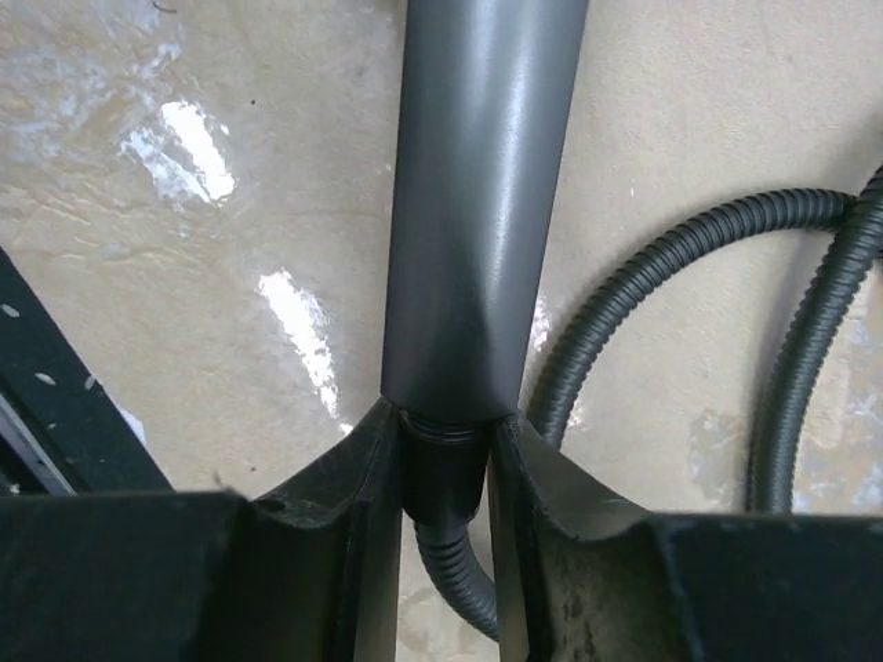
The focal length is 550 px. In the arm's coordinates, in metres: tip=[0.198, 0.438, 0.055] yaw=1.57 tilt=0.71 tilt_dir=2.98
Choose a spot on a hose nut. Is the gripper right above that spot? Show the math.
Hose nut: pixel (442, 461)
Going straight down, the gripper lands at: (447, 404)
Offset right in the picture: about -0.004 m
Offset up in the picture: about -0.007 m
Picture right, in the arm's axes = (cos(yaw), sin(yaw)) = (cos(1.57), sin(1.57)) = (0.001, 1.000)
Picture up, in the arm's axes = (-sin(yaw), cos(yaw)) = (-1.000, 0.001)
Move = offset right * picture right + offset up * picture up = -0.004 * (0.001, 1.000) + (-0.007) * (-1.000, 0.001) = (0.007, -0.004) m
New position = tip + move = (0.198, 0.438) + (0.007, -0.004) = (0.205, 0.434) m
Distance to move = sqrt(0.007^2 + (-0.004)^2) = 0.008 m
Lined up (within 0.02 m)? 0.008 < 0.02, so yes
